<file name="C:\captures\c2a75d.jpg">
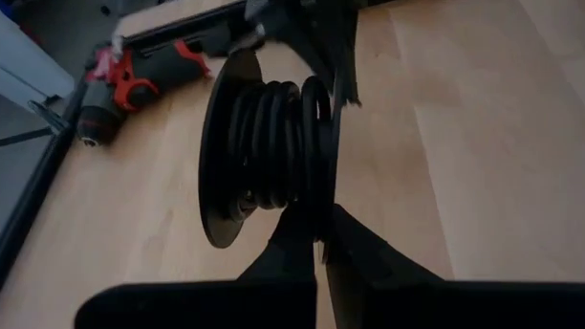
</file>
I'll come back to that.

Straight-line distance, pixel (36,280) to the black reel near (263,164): 39.6 cm.
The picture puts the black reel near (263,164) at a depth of 9.2 cm.
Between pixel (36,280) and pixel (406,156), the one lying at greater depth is pixel (36,280).
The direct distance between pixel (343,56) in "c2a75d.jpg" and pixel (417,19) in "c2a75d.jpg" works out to 19.6 cm.
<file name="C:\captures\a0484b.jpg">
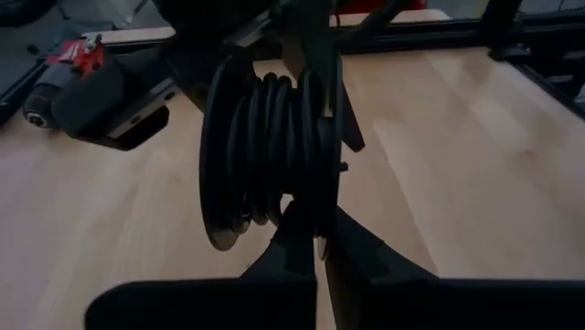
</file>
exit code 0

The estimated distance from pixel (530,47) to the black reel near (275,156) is 59.1 cm.
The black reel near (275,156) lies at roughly 9.5 cm from the camera.
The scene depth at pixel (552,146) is 31.6 cm.
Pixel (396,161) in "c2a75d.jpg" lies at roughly 27.8 cm from the camera.
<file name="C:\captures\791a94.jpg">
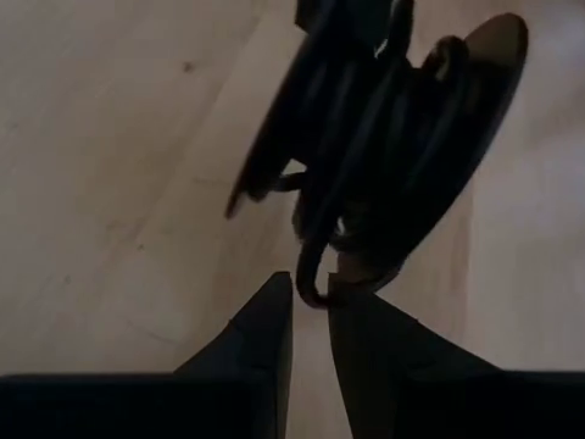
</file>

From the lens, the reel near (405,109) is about 8.0 cm away.
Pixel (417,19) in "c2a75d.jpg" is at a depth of 35.8 cm.
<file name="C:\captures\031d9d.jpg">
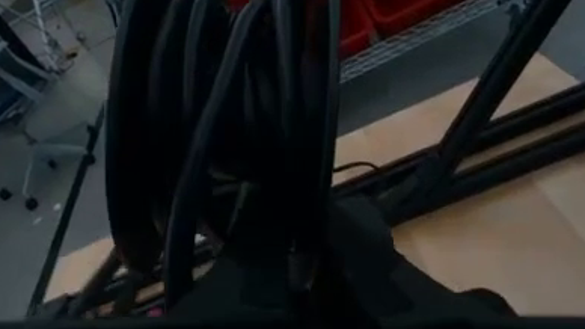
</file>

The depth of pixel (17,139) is 352.1 cm.
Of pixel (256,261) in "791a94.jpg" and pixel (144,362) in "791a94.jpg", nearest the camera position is pixel (144,362) in "791a94.jpg".
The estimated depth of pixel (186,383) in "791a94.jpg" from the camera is 3.5 cm.
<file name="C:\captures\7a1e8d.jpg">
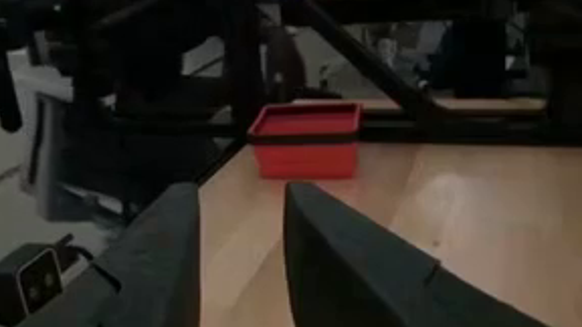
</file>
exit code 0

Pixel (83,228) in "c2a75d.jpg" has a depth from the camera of 36.0 cm.
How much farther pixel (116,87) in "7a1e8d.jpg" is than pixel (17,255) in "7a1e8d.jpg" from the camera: 45.9 cm.
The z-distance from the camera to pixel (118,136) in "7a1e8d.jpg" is 90.9 cm.
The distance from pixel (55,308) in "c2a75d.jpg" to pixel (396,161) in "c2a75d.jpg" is 37.2 cm.
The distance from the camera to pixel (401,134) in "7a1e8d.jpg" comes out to 77.4 cm.
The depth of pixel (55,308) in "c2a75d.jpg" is 31.5 cm.
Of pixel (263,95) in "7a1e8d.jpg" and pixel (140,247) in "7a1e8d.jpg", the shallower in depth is pixel (140,247) in "7a1e8d.jpg".
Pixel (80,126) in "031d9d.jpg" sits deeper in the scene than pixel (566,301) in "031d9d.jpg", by 268.7 cm.
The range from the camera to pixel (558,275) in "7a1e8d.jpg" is 49.7 cm.
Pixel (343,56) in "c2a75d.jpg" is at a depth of 22.2 cm.
